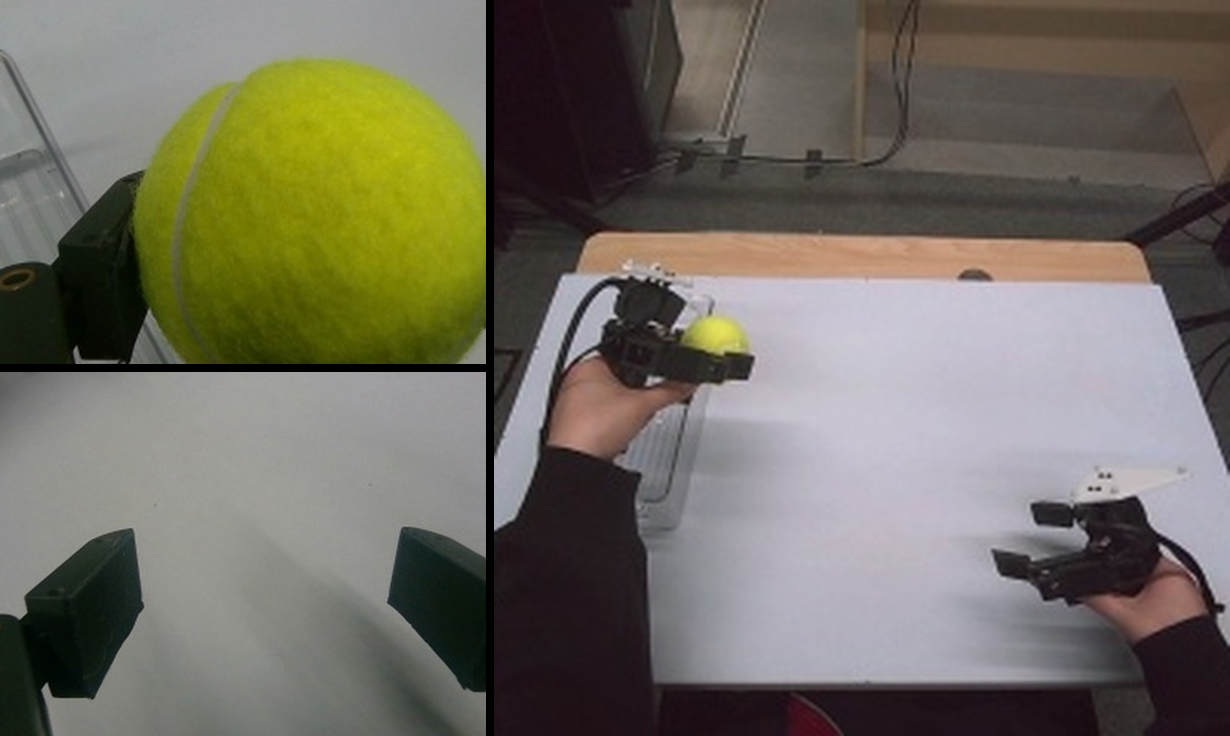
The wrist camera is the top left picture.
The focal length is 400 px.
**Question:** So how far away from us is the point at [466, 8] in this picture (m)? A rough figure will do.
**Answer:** 0.34 m

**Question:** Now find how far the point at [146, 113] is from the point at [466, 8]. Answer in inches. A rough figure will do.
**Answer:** 12 in

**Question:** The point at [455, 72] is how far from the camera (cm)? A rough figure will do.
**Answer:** 31 cm

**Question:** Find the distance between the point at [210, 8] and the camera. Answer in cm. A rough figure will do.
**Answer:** 28 cm

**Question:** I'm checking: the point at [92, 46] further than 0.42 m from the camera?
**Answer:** No

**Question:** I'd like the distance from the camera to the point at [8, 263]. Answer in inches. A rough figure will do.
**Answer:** 8 in

